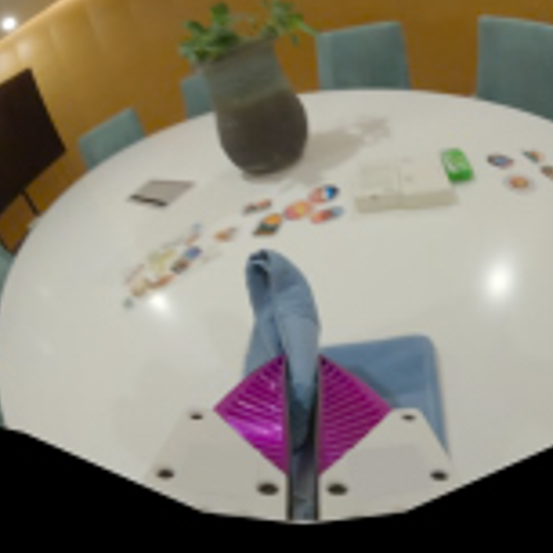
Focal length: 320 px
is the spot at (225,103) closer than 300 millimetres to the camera no
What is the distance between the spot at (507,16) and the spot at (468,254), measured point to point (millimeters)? 2287 millimetres
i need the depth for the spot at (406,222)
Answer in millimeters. 419 millimetres
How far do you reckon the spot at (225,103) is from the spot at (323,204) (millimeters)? 289 millimetres
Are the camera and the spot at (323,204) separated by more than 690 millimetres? no
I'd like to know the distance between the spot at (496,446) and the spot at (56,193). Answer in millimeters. 4838 millimetres
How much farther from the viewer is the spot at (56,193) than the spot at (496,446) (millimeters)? 3318 millimetres
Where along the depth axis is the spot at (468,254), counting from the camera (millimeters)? 339 millimetres
